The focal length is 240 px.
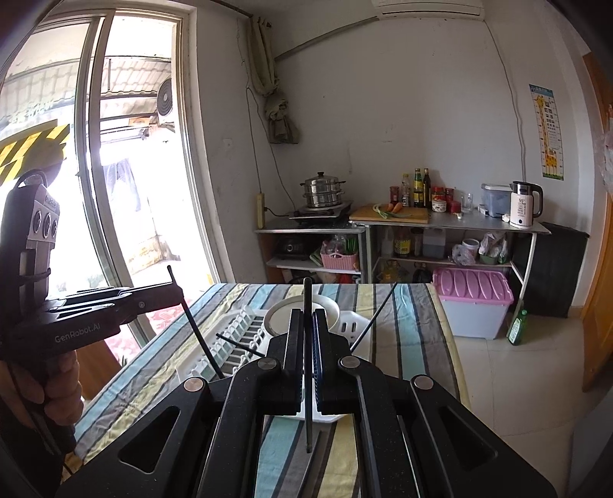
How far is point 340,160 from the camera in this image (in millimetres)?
1618

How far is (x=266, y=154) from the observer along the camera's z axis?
159.5 cm

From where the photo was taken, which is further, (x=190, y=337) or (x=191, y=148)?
(x=191, y=148)

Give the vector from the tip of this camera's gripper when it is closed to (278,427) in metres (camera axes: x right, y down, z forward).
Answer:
(-0.043, 0.236, 0.175)

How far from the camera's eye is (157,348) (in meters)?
0.508

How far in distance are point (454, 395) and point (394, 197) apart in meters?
1.417

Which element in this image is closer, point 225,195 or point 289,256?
point 225,195

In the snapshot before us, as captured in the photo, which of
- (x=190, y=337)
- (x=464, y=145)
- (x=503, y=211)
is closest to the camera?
(x=190, y=337)

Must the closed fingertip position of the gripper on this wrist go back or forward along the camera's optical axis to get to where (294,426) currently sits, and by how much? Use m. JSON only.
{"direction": "forward", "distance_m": 0.174}

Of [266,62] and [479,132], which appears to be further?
[266,62]

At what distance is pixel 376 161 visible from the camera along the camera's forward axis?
4.925 feet

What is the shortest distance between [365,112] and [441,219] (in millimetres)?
911

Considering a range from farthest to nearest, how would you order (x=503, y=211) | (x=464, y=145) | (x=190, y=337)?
(x=464, y=145)
(x=503, y=211)
(x=190, y=337)

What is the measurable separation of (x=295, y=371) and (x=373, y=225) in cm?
131.9

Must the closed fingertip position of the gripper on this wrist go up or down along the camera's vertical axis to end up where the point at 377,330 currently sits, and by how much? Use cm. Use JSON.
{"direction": "down", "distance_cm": 12.8}

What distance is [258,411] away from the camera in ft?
0.214

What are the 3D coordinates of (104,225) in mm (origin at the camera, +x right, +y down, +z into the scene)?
(-918, -146, 780)

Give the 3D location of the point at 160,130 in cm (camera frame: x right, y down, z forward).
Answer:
(-187.2, -163.7, 231.3)

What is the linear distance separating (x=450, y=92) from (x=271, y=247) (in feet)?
5.642

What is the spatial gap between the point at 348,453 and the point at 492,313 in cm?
127.6

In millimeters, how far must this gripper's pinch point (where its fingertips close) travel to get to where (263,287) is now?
640

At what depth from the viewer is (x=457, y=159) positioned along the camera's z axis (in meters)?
1.222

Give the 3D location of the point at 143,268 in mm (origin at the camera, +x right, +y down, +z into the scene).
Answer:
(-2608, 183, 3172)

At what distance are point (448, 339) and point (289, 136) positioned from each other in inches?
66.70

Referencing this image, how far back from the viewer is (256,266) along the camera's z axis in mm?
1618

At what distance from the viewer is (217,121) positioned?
1.180 meters

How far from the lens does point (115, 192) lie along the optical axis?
6.377ft
